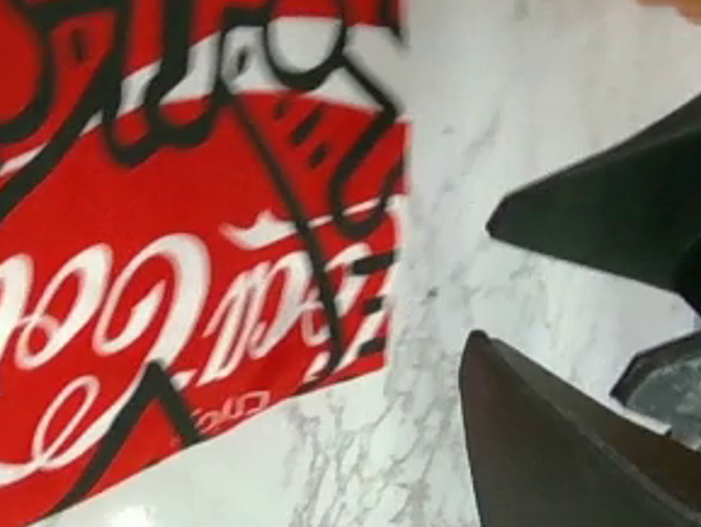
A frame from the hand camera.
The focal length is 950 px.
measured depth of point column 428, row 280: 47.3 cm.
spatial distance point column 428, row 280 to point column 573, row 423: 36.5 cm.
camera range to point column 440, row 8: 43.1 cm.
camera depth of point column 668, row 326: 74.1 cm.
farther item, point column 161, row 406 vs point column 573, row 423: Point column 161, row 406.
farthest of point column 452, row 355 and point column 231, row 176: Point column 452, row 355.
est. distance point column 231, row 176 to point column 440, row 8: 17.8 cm.
